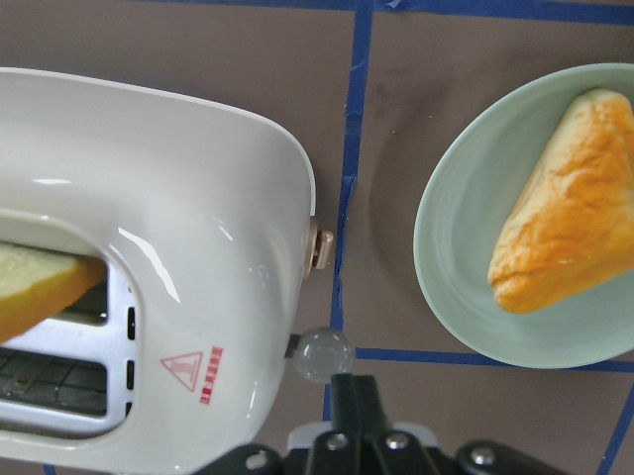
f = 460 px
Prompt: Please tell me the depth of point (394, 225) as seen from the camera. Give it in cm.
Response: Roughly 31 centimetres from the viewpoint.

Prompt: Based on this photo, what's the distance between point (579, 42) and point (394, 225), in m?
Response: About 0.15 metres apart.

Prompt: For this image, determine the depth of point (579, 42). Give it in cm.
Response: 26 centimetres, roughly.

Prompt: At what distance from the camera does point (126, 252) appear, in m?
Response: It's roughly 0.14 metres from the lens.

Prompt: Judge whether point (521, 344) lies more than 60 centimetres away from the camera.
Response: no

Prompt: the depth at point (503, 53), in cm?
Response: Around 27 centimetres.

